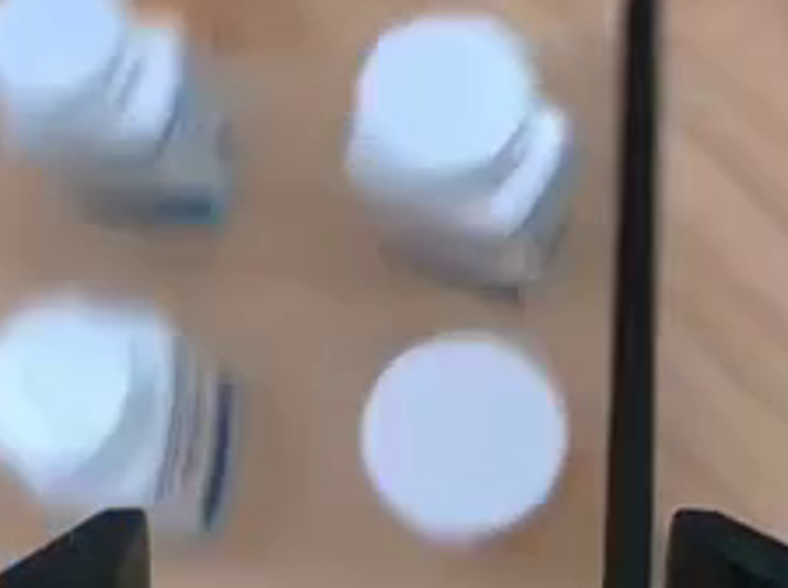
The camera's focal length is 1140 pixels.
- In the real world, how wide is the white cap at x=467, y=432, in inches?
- 1.7 inches
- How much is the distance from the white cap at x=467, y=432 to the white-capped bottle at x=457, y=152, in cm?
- 6.2 centimetres
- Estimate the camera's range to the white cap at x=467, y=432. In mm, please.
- 250 millimetres
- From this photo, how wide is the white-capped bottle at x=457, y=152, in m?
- 0.055 metres
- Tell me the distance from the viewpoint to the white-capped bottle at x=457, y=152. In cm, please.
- 25.0 centimetres
